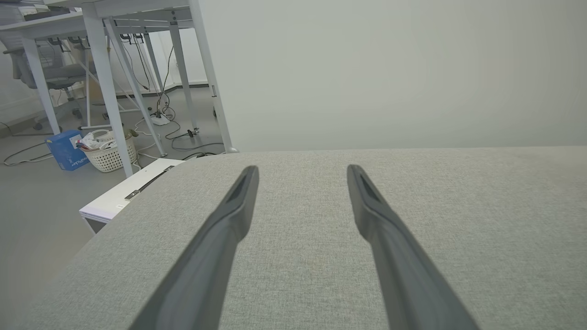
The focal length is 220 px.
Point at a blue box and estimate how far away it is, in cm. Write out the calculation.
Pixel: (70, 156)
Edge pixels: (61, 133), (76, 168)
Span in pixels = √((76 - 61)² + (168 - 133)²) = 38 px
Physical span ≈ 22.6 cm
Depth = focal length · physical span / span in pixels = 220 · 22.6 / 38 = 130.8 cm
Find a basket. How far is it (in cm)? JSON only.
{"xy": [104, 158], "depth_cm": 121.2}
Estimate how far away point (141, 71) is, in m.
2.301
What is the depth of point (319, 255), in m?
0.244
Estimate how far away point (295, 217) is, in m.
0.295
